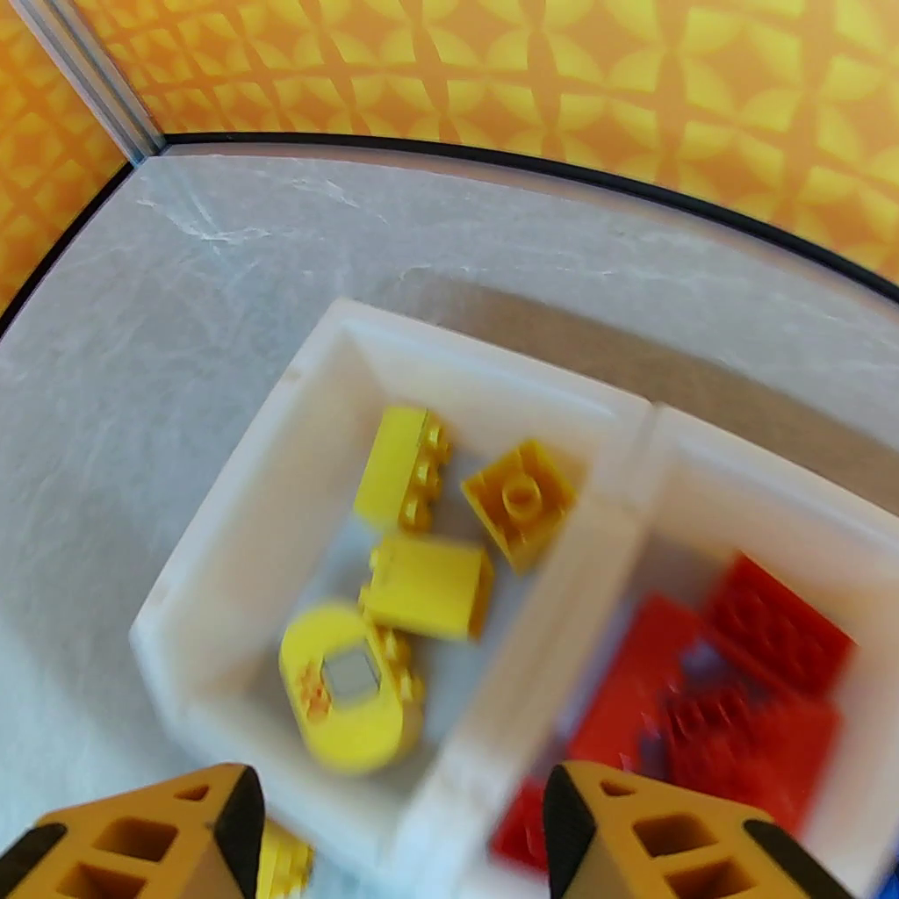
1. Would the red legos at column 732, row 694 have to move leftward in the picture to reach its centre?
Yes.
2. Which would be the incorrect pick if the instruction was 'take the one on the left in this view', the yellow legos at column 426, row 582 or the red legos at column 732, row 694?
The red legos.
